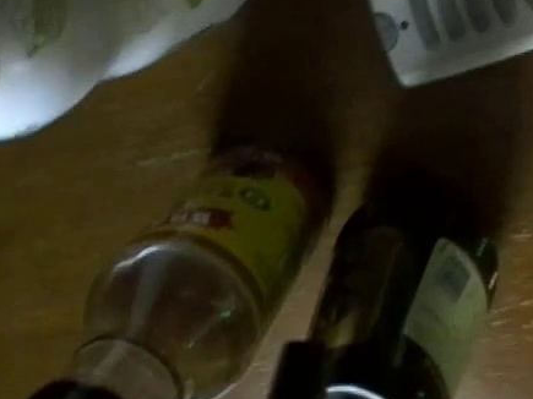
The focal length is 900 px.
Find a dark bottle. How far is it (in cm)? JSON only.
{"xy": [412, 277], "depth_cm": 34.3}
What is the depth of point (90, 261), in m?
0.459
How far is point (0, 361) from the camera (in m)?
0.501
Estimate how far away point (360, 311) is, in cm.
32.7
